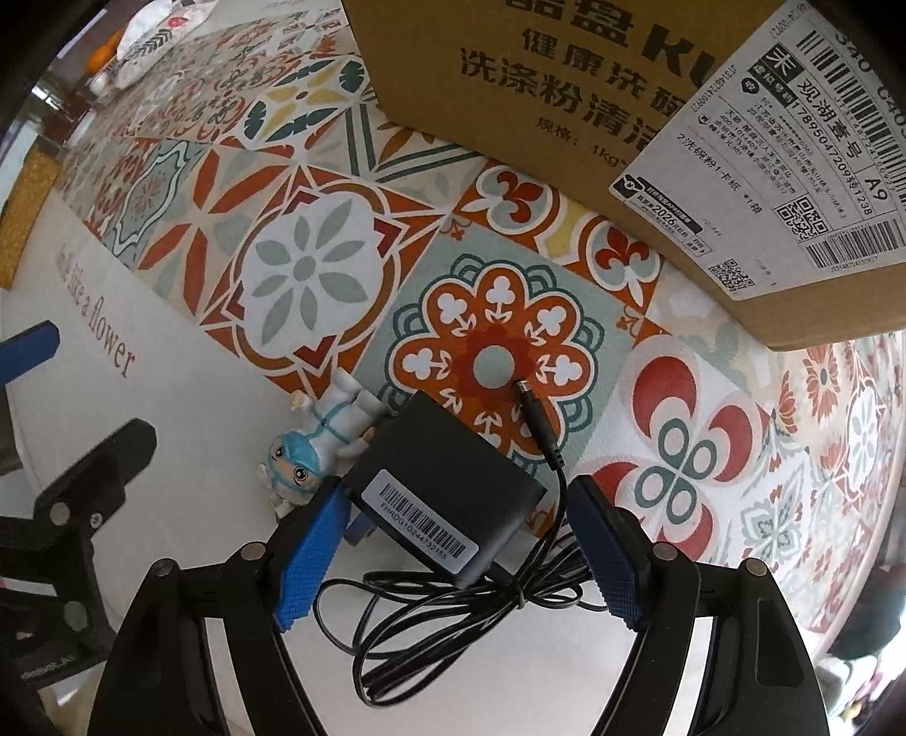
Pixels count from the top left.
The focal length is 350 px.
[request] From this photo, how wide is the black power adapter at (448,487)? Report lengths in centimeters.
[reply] About 5.1 cm across.
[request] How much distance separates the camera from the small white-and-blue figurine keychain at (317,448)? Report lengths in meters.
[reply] About 0.107 m.
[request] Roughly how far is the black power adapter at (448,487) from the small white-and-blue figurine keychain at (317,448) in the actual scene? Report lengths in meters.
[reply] The distance is about 0.045 m.
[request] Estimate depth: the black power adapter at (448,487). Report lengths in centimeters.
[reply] Its depth is about 9.8 cm.
